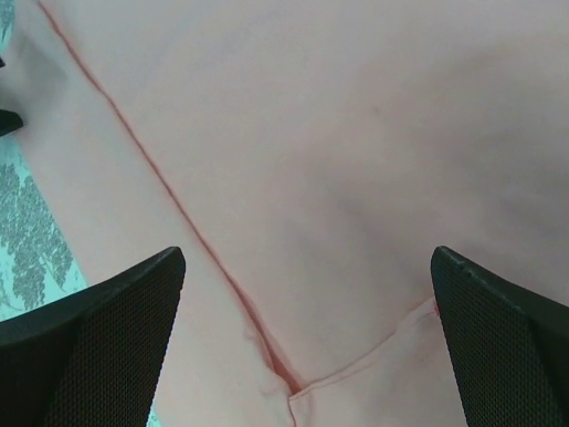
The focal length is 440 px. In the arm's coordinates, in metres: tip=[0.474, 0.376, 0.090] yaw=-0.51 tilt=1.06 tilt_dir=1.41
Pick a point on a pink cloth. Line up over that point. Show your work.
Pink cloth: at (346, 102)
Spot straight below the gripper: (382, 252)
Gap right in the picture: about -0.017 m
Gap up in the picture: about 0.075 m
Picture right, in the arm's axes = (cos(yaw), sin(yaw)) = (cos(-0.51), sin(-0.51)) = (0.873, -0.488)
Picture up, in the arm's axes = (-sin(yaw), cos(yaw)) = (0.488, 0.873)
Move = gap right * picture right + gap up * picture up = -0.017 * (0.873, -0.488) + 0.075 * (0.488, 0.873) = (0.022, 0.074) m
New position = tip + move = (0.474, 0.376) + (0.022, 0.074) = (0.496, 0.450) m
Distance to move = sqrt(0.022^2 + 0.074^2) = 0.077 m
Lined up to begin with (within 0.02 m)? 0.077 >= 0.02, so no
